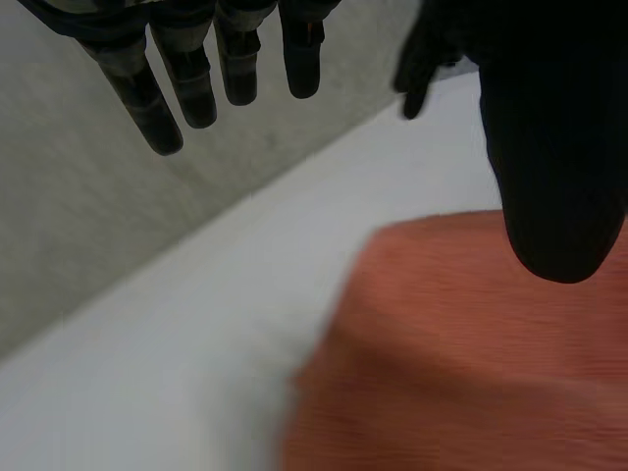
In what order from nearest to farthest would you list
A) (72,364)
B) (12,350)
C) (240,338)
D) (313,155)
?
(240,338) → (72,364) → (12,350) → (313,155)

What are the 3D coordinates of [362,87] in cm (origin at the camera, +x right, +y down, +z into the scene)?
(10.7, -34.0, 86.4)

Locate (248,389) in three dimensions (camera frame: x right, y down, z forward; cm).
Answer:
(-4.6, 10.5, 26.9)

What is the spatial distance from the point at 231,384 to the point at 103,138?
488 millimetres

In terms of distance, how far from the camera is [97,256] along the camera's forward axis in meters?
0.611

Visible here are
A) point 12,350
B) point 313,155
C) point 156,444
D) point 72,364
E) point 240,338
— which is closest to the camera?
point 156,444

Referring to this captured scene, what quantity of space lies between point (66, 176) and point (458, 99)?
26.06 inches

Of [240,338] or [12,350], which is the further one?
[12,350]

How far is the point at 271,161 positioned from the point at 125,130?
10.41 inches

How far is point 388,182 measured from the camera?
48.9 centimetres

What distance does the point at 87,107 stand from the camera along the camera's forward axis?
57.7cm

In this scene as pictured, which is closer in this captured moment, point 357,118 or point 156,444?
point 156,444

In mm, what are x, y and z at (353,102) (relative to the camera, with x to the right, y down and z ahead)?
(86, -303, 856)

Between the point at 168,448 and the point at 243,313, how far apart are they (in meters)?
0.132

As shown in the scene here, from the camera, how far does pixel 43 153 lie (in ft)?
1.820

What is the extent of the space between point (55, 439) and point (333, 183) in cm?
43.5

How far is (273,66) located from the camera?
29.04 inches

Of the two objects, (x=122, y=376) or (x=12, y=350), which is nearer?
(x=122, y=376)

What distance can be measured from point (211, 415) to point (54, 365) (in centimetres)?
30.9

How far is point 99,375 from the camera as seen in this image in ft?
1.257

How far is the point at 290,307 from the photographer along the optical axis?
1.102ft

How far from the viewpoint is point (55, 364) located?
1.497ft

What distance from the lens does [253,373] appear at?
0.281 meters
